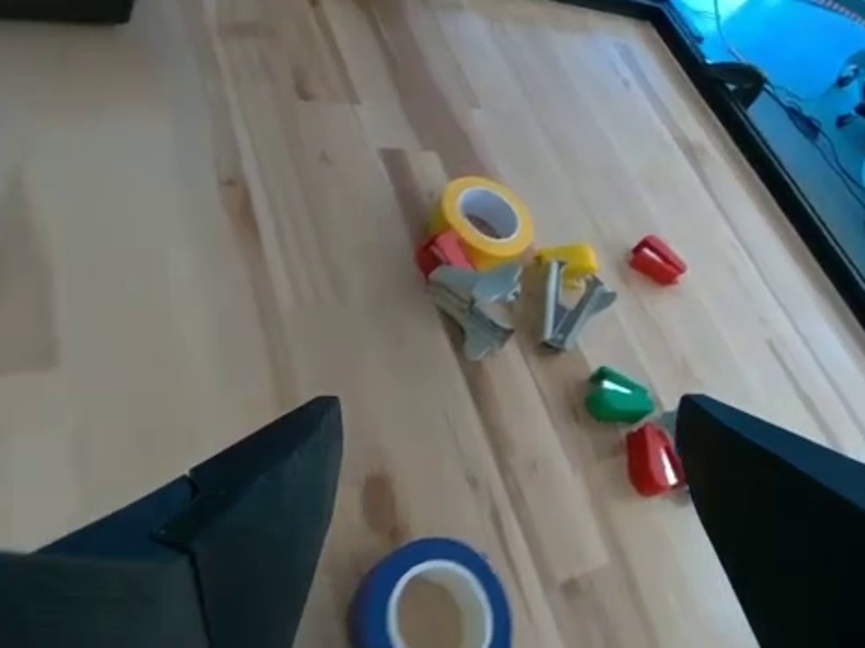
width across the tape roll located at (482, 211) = 6.1 cm.
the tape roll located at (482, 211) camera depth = 38.8 cm.
